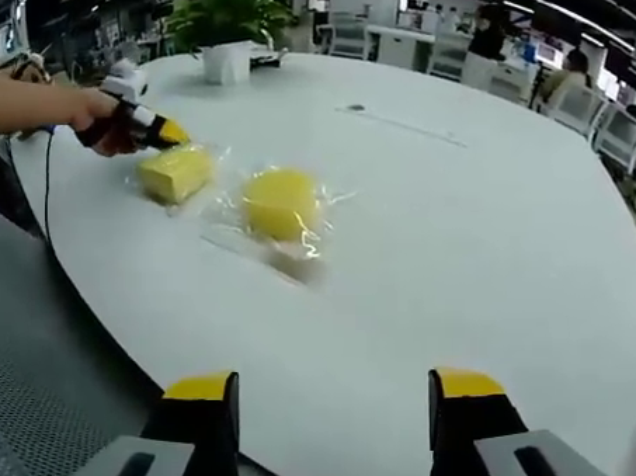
Q: Judging by the image, which way, down or up, should the potted plant go to reach the round yellow block located at <278, 198>?
A: up
B: down
A: B
Q: When the square yellow silicone block located at <171, 174> is the comparison point, does the potted plant sit farther from the camera or closer to it?
A: farther
B: closer
A: A
Q: When the square yellow silicone block located at <171, 174> is moved to the potted plant, is the motion up or down in the image?
A: up
B: down
A: A
Q: Moving the potted plant so it sits at the round yellow block located at <278, 198>: farther from the camera, or closer to the camera?
A: farther
B: closer
A: B
